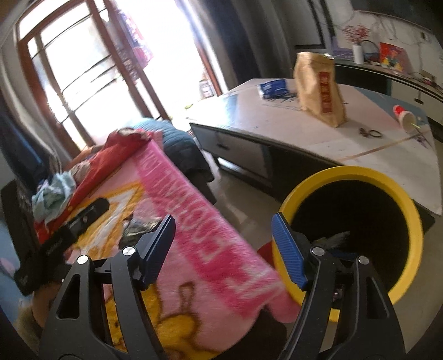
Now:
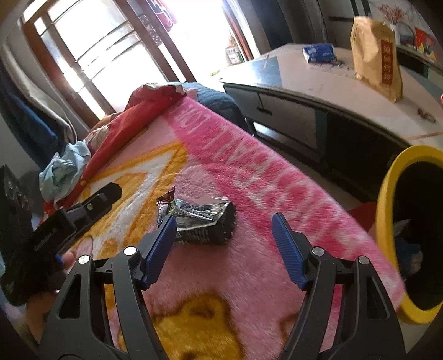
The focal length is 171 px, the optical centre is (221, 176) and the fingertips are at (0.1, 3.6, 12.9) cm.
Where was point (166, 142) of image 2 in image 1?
[132, 180]
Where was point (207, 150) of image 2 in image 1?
[156, 188]
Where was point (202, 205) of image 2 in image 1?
[147, 222]
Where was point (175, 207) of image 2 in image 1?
[131, 223]
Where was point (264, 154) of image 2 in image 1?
[185, 191]
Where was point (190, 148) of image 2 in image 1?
[146, 186]
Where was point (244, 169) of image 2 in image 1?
[172, 200]
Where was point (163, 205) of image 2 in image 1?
[125, 223]
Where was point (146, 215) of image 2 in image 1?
[117, 230]
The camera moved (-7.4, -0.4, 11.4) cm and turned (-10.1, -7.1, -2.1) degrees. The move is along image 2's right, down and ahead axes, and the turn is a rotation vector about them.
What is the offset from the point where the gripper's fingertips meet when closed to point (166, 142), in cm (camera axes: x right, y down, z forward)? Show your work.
In image 1: (132, 180)
Lens distortion: too large to triangulate
Depth ≈ 30.7 cm
Right of the camera ≈ -10.4 cm
Down from the camera ≈ -6.5 cm
From the fingertips = (right, down, depth) − fingertips = (-10.4, -6.5, 30.7) − (0.1, 3.6, 12.9) = (-10.5, -10.1, 17.8) cm
Between the fingers? no
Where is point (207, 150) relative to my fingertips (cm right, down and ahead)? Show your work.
In image 1: (156, 188)
Lens distortion: too large to triangulate
Depth ≈ 23.6 cm
Right of the camera = (x − centre x) × depth / focal length = (207 − 221) × 23.6 / 171 = -1.9 cm
Down from the camera = (y − centre y) × depth / focal length = (150 − 176) × 23.6 / 171 = -3.6 cm
From the fingertips = (right, down, depth) − fingertips = (-1.9, -3.6, 23.6) − (0.1, 3.6, 12.9) = (-2.0, -7.2, 10.7) cm
Between the fingers? no
